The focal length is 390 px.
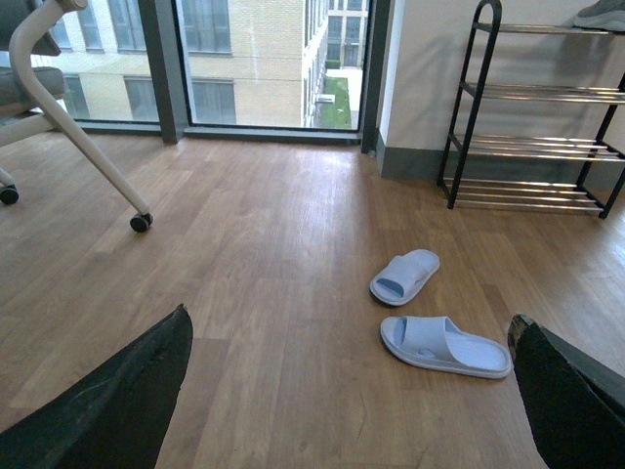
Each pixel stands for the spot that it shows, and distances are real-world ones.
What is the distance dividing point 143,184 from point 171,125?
44.7cm

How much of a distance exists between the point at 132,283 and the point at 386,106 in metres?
1.068

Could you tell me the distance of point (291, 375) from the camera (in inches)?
26.81

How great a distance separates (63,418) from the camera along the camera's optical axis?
2.53 inches

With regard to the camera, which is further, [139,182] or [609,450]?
[139,182]

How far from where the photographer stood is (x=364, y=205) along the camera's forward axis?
1.250 metres

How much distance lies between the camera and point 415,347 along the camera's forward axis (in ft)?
2.324

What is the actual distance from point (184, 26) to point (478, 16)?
120.4cm

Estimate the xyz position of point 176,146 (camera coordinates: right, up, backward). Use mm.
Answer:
(-624, 433, -1785)

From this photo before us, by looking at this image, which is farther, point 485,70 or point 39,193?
point 39,193

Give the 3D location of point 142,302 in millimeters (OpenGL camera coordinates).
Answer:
(-368, -134, -840)

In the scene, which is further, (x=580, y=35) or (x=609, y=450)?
(x=580, y=35)

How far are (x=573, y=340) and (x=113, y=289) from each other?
0.973 meters

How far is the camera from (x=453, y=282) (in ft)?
2.979

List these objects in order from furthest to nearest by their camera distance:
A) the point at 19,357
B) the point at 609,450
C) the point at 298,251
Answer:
the point at 298,251 > the point at 19,357 > the point at 609,450

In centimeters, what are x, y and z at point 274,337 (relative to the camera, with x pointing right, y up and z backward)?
(-7.2, -18.8, -75.6)

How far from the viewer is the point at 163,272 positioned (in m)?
0.939

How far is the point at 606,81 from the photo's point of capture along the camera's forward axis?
47.67 inches

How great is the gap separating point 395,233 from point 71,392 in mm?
1068

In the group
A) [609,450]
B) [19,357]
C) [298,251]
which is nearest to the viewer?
[609,450]

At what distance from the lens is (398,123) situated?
1349 millimetres

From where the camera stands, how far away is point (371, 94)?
1.550 metres

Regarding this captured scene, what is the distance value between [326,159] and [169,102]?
2.396 ft
